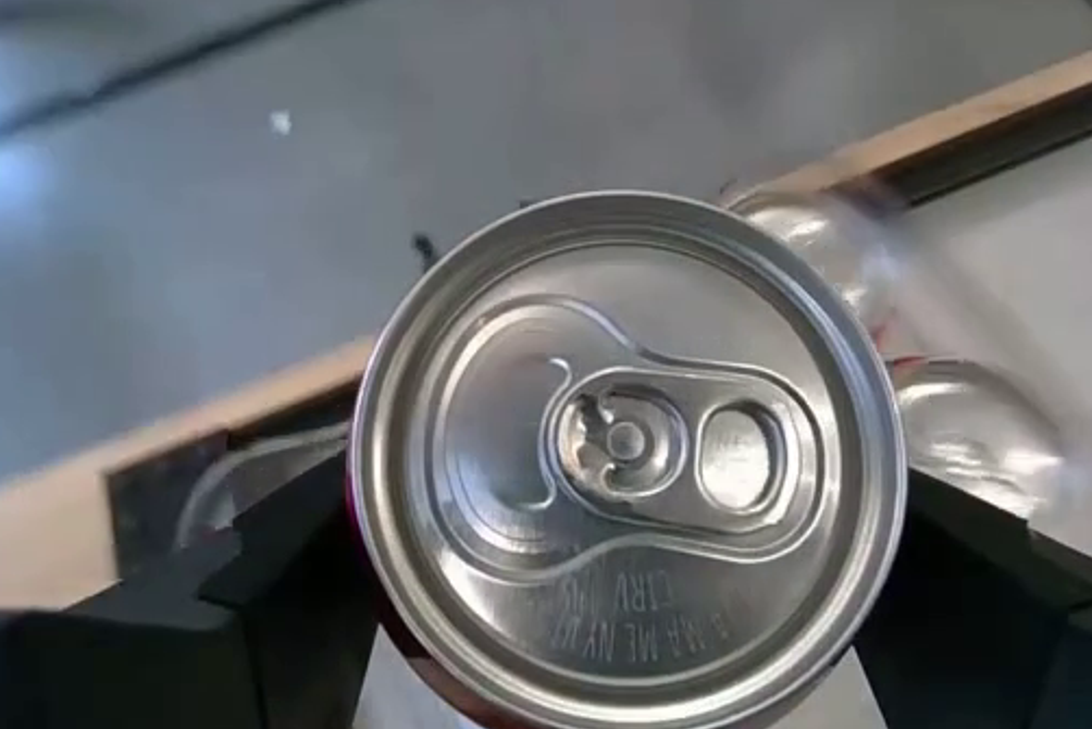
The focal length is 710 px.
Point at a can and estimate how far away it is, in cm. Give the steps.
Position in the image: (625, 445)
Endpoints: (351, 462), (903, 462)
Apparent size = 903 - 351 = 552 px
Actual size: about 5.9 cm
Distance from the camera = focal length * actual size / apparent size = 710 * 5.9 / 552 = 7.6 cm
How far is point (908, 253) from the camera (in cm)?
33.1
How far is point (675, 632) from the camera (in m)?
0.07
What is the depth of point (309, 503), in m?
0.08
